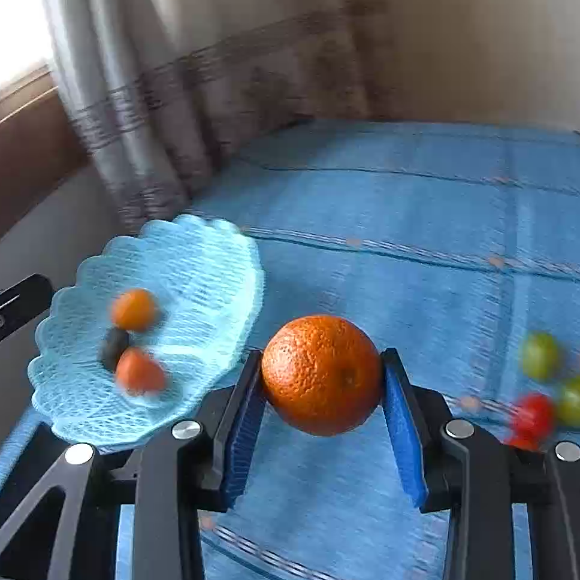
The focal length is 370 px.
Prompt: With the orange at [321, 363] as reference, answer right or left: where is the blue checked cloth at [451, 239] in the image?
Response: Right.

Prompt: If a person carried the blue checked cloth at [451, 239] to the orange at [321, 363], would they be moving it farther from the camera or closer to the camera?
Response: Closer.

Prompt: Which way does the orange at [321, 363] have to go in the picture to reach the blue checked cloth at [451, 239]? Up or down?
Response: Up.

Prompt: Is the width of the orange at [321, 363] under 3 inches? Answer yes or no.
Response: Yes.

